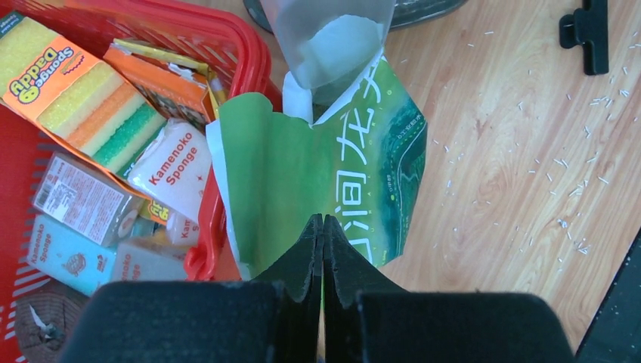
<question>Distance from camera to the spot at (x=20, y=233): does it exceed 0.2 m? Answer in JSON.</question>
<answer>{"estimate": true}</answer>
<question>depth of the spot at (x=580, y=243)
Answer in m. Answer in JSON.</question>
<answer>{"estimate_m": 0.377}</answer>
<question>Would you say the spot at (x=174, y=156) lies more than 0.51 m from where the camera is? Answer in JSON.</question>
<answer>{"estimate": false}</answer>
